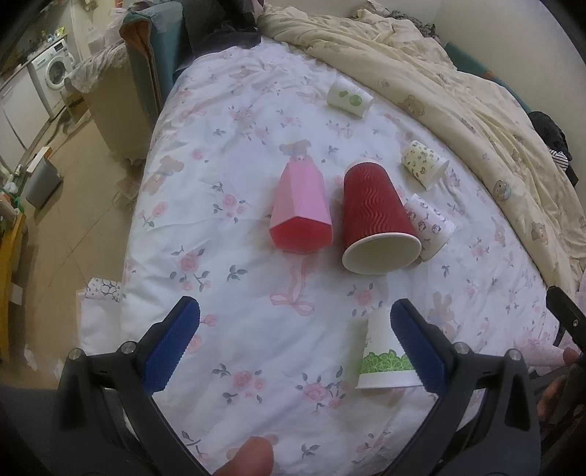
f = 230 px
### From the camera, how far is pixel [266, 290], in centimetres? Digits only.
22.5

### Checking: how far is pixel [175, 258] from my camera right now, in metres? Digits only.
0.211

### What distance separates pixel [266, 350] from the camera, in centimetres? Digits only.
19.5

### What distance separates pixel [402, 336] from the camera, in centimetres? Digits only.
9.2

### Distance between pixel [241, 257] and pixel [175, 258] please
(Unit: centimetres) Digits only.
7.1

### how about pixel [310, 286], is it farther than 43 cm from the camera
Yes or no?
No

